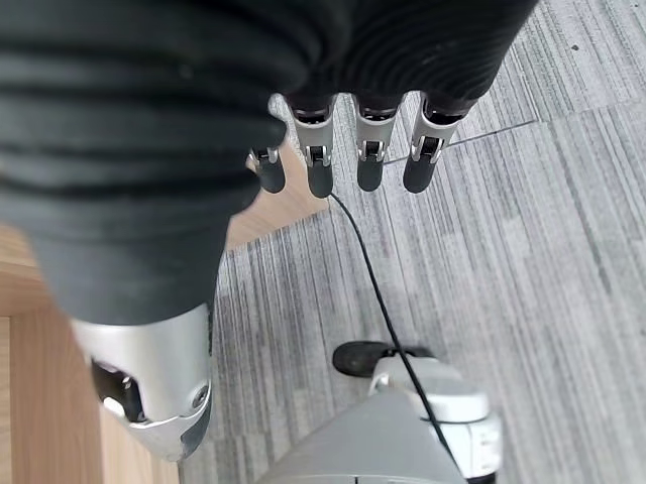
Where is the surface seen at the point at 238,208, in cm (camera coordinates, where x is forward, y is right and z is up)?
(6.8, -1.5, 1.0)

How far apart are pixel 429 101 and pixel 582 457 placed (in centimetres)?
66.7

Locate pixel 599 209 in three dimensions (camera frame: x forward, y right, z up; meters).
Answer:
(0.557, 0.508, 0.082)

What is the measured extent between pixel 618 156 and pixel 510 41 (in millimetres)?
717

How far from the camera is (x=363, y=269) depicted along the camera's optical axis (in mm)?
635

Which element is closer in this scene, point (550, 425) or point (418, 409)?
point (418, 409)

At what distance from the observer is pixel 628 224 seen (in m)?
0.542

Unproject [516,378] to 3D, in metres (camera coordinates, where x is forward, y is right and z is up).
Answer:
(0.541, 0.352, -0.206)

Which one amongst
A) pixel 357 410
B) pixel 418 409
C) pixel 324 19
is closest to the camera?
pixel 324 19

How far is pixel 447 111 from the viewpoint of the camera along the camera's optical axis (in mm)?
113

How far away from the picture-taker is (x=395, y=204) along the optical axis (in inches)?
25.43

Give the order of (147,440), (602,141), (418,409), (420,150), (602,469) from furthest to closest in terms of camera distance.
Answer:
(602,141), (602,469), (418,409), (420,150), (147,440)

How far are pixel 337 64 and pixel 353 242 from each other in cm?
58.9

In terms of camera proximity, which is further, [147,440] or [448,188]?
[448,188]

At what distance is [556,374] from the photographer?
0.528 m

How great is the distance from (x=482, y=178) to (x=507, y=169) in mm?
45

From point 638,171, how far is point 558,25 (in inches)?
13.07

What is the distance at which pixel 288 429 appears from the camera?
2.015ft

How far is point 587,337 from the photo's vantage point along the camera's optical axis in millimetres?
528

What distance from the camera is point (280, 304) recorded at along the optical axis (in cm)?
66.5

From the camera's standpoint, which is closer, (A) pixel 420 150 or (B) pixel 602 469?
(A) pixel 420 150

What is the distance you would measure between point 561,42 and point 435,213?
0.419m

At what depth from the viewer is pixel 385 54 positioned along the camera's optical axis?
0.067m
